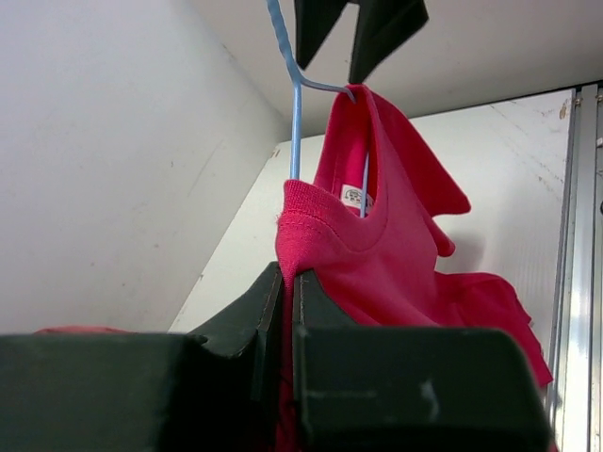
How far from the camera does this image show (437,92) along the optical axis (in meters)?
0.797

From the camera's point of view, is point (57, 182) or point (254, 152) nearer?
point (57, 182)

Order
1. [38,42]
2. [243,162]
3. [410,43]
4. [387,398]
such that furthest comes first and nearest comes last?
[243,162] → [410,43] → [38,42] → [387,398]

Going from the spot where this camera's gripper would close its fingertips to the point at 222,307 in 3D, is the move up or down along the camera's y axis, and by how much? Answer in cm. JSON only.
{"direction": "down", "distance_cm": 14.1}

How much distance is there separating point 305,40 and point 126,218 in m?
0.557

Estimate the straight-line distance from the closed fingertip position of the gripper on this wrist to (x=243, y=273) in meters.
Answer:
0.654

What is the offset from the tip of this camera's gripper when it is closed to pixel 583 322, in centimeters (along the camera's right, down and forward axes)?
(32.2, 8.7, 26.2)

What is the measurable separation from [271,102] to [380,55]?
2.533ft

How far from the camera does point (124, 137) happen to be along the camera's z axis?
732mm

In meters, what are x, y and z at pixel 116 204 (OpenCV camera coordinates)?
(-0.369, -0.051, 0.719)

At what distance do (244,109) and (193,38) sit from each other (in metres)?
0.202

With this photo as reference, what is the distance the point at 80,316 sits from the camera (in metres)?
0.670

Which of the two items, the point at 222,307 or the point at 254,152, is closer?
the point at 222,307

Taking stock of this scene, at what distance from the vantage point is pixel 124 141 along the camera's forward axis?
0.732 m

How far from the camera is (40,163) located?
2.042ft

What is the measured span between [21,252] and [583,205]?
85.6 centimetres

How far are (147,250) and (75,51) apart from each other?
0.395 metres

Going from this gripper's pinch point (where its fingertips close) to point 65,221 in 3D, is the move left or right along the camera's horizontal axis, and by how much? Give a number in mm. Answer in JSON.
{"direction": "left", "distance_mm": 421}

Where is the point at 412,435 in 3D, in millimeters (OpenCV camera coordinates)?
(9, 16, 29)

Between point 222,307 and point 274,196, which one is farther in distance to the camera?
point 274,196

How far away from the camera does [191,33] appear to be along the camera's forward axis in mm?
846

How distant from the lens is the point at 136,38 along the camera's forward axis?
0.748m

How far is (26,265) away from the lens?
608 mm

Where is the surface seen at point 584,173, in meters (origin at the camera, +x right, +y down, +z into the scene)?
(0.400, -0.081, 0.518)

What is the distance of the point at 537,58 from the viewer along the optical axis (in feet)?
2.163

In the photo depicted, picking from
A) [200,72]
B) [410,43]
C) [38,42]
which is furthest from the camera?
[200,72]
